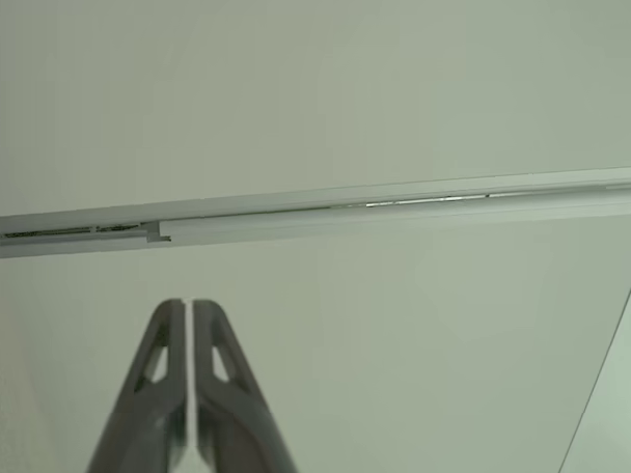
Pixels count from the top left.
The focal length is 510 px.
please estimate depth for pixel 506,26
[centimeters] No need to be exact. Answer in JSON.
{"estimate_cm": 66}
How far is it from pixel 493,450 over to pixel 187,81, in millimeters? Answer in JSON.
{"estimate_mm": 898}
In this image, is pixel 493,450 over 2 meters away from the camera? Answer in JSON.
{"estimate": false}
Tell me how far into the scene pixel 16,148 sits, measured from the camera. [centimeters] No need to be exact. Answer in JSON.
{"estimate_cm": 59}
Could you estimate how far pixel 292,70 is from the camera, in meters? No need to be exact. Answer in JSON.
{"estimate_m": 0.62}
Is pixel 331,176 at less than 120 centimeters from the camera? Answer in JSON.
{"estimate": true}
